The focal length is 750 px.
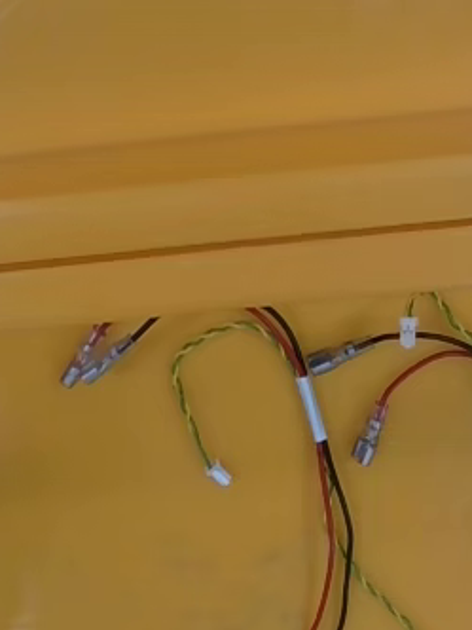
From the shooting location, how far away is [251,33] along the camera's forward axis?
0.22 meters

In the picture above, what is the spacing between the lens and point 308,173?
171 millimetres

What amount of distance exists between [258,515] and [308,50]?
0.16 m

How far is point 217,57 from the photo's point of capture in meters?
0.22

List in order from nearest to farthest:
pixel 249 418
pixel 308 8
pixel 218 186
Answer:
pixel 218 186, pixel 308 8, pixel 249 418

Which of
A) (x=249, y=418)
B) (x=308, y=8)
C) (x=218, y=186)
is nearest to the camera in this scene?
(x=218, y=186)

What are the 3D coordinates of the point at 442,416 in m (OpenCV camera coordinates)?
(0.070, 0.034, 0.258)

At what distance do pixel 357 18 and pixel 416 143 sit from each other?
52 millimetres

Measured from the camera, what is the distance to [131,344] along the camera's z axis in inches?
9.38

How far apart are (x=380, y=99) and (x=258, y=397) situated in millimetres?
103

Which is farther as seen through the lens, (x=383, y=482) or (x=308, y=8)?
(x=383, y=482)

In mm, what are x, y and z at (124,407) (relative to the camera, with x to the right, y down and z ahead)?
(-38, 31, 253)

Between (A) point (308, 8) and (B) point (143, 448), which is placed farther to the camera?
(B) point (143, 448)

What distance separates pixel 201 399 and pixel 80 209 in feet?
0.33

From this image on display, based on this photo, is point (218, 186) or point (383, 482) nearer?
point (218, 186)

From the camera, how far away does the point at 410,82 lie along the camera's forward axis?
0.22 meters

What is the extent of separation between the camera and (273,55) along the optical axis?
220mm

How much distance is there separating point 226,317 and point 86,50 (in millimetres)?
93

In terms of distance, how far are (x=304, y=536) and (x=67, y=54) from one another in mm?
181

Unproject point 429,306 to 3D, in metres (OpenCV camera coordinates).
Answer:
(0.062, -0.003, 0.246)

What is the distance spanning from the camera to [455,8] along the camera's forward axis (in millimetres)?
218

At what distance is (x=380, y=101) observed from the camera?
226 millimetres

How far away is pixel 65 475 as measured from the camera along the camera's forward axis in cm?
26.1
